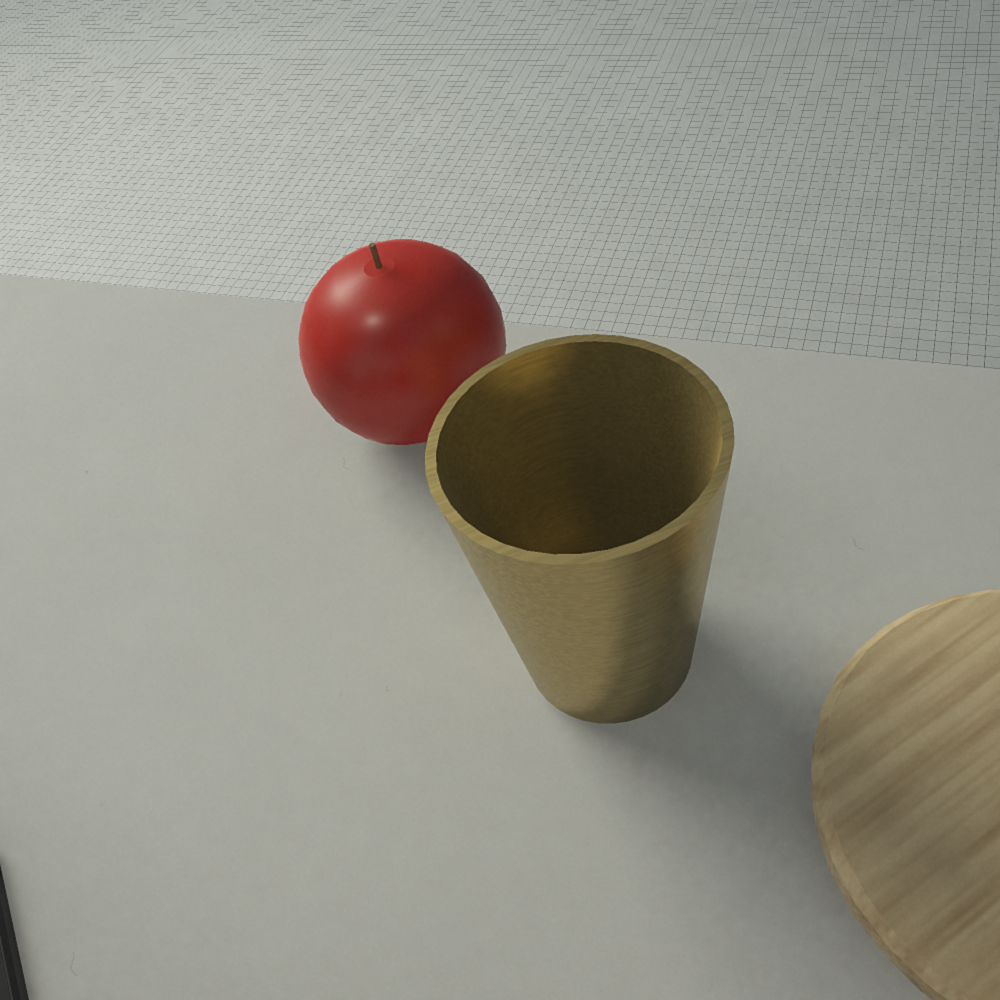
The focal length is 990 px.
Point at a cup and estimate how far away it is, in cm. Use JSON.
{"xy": [582, 487], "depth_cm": 32.4}
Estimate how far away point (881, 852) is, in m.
0.27
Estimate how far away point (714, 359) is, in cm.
42.2
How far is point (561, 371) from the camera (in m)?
0.29
